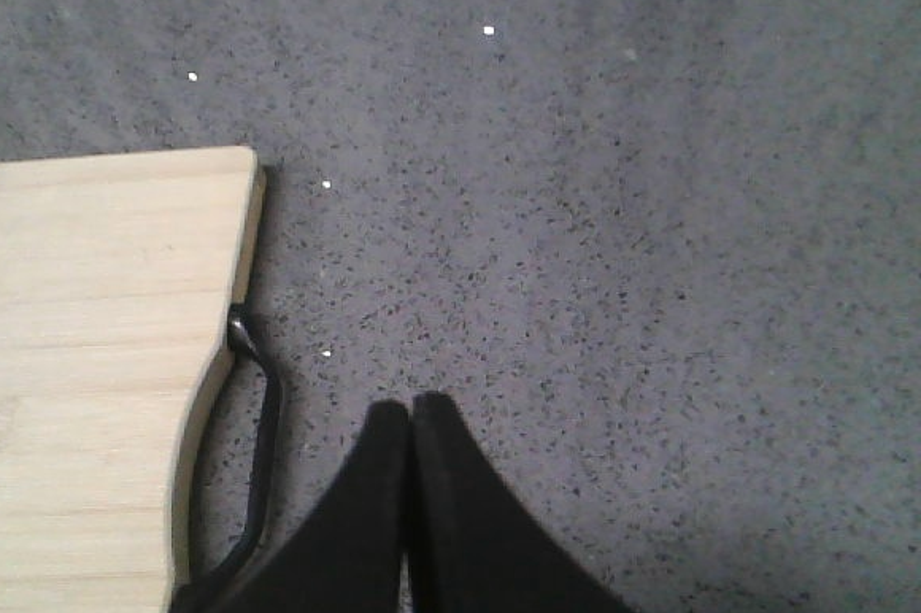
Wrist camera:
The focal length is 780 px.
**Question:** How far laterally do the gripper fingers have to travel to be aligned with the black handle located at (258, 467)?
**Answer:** Left by 5 centimetres.

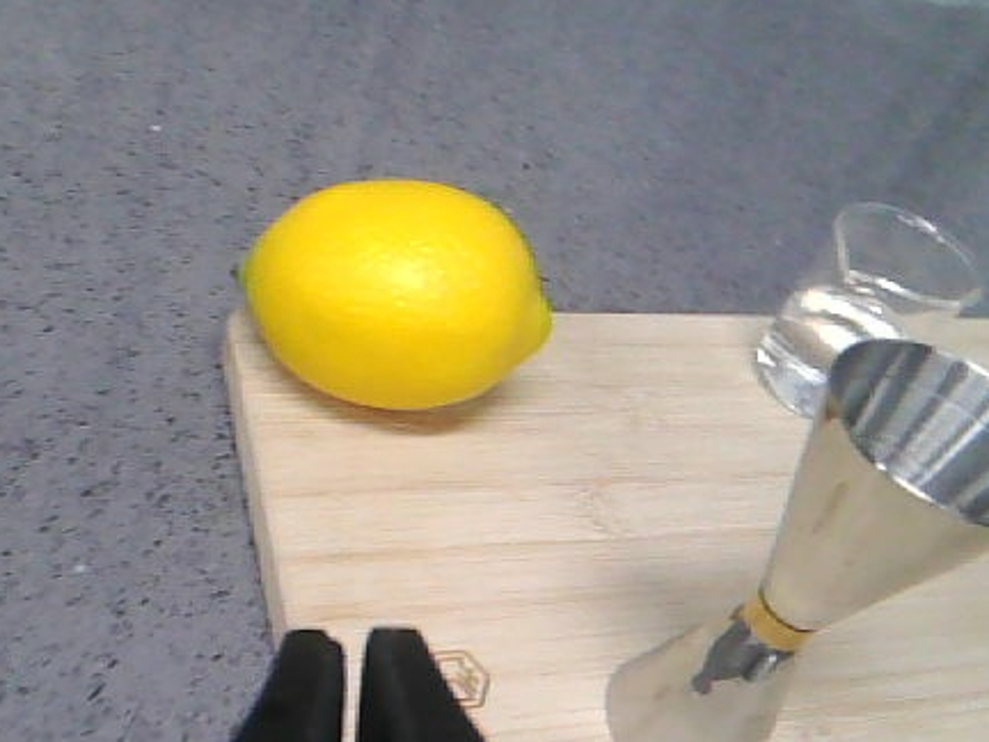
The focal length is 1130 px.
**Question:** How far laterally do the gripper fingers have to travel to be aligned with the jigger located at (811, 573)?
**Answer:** Right by 9 centimetres.

